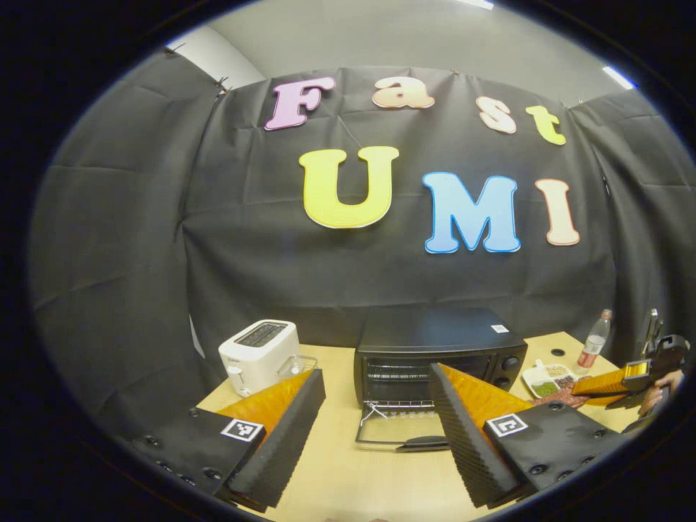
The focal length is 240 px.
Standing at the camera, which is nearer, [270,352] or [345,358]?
[270,352]

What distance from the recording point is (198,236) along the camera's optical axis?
29.91 inches

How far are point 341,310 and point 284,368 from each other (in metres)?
0.313

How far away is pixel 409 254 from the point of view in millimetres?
716

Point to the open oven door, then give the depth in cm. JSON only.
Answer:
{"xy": [398, 435], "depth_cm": 33.5}

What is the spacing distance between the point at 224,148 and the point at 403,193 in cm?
75.7

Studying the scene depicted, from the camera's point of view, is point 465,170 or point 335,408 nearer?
point 335,408

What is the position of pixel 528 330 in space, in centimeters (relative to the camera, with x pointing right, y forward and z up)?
(69.1, 65.9, -30.6)

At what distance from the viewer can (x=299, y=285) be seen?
0.757 meters

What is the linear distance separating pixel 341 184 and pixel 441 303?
22.25 inches

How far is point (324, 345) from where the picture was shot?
0.777 m

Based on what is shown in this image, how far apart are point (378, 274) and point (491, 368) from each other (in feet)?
1.530

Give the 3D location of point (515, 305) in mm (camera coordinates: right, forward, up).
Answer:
(607, 668, -184)

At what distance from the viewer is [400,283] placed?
2.382ft

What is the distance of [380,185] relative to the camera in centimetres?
71.4

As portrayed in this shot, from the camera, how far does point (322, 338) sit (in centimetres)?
77.5

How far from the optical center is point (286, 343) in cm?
53.1

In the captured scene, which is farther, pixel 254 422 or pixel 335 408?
pixel 335 408
